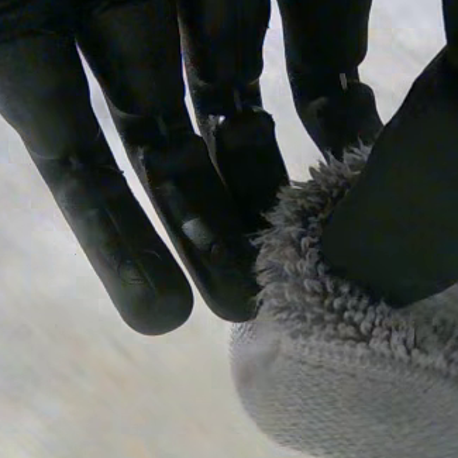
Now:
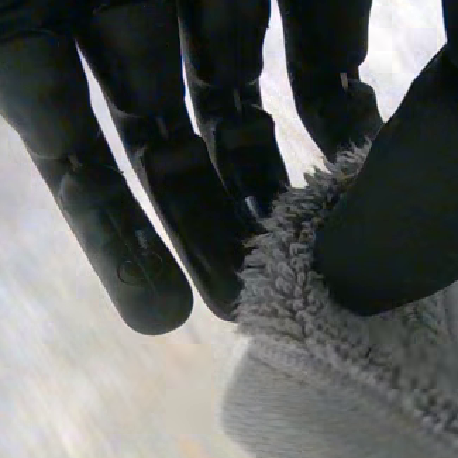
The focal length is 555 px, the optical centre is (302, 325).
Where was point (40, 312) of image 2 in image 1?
out of view
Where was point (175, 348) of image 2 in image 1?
[108, 366]
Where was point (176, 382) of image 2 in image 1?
[115, 397]
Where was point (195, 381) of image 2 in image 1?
[132, 392]
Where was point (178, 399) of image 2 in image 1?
[120, 412]
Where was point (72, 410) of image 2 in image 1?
[23, 442]
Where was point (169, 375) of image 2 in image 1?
[108, 392]
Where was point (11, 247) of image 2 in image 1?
out of view
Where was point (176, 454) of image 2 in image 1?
out of view
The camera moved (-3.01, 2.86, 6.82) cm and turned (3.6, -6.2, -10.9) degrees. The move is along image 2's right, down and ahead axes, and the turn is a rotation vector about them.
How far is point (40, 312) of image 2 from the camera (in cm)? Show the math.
In image 1: out of view, so can't triangulate
Estimated depth: about 69.8 cm
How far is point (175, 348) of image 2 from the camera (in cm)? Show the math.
In image 1: (108, 366)
Lens distortion: small
Without the rotation = (108, 366) rotated by (-3.6, 6.2, 10.9) degrees = (165, 368)
Parallax in y = 368 - 348 = 20 px
Pixels from centre = 368 - 325 = 43 px
Depth = (focal length * move down - pixels from centre * move ahead) / parallax = (555 * 2.86 - 43 * 6.82) / 20 = (1587.3 - 293.26) / 20 = 1294.04 / 20 = 64.7 cm
